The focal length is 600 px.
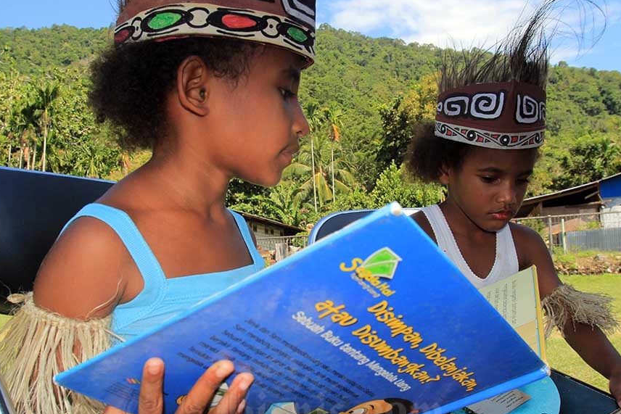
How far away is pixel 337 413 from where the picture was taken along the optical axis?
910 millimetres

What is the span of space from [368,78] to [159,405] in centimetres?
4080

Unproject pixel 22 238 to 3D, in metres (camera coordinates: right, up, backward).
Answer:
(-0.59, -0.06, -1.25)

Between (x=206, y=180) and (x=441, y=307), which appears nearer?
(x=441, y=307)

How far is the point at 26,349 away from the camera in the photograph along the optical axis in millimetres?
935

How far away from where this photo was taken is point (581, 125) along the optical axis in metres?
50.4

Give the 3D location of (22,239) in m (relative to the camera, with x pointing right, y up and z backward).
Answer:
(-0.59, -0.07, -1.24)

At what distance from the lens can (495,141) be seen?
183 centimetres

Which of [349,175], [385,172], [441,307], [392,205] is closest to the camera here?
[392,205]

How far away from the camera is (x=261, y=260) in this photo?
55.9 inches

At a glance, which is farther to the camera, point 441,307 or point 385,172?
point 385,172

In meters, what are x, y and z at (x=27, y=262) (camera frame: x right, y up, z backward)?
(-0.58, -0.11, -1.25)

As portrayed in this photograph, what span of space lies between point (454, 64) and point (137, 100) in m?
1.20

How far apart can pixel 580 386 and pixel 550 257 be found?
0.61m

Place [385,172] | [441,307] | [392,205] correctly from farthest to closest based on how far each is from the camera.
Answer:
[385,172] > [441,307] > [392,205]

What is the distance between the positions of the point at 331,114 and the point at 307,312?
111 feet

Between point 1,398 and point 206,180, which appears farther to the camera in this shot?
point 206,180

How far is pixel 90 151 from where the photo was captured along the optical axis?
82.5 feet

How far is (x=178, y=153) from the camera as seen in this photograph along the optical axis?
1214 mm

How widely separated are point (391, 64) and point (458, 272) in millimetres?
35028

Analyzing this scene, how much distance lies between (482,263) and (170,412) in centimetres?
136

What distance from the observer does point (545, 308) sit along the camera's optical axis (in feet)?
5.31

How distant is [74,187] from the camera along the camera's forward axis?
54.8 inches
